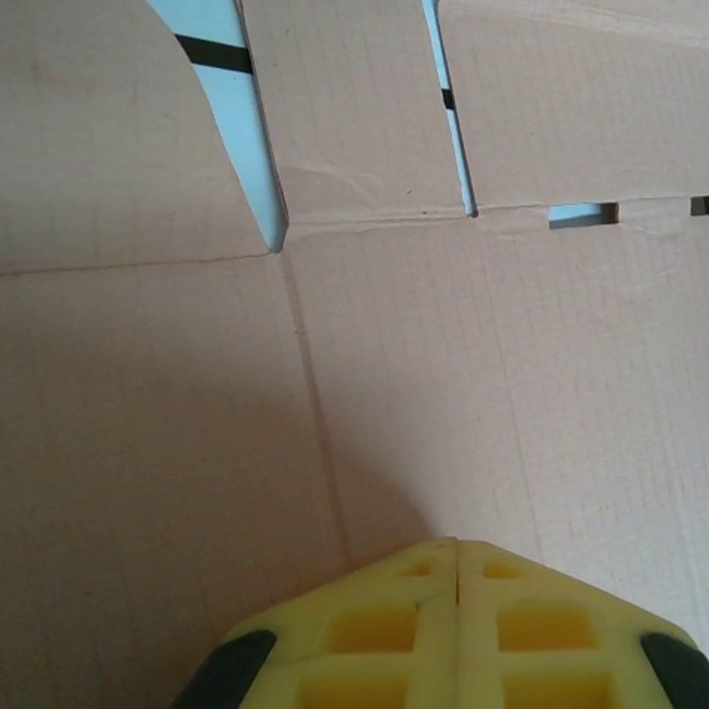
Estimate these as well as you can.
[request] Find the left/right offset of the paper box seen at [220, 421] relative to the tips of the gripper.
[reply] 31 mm left
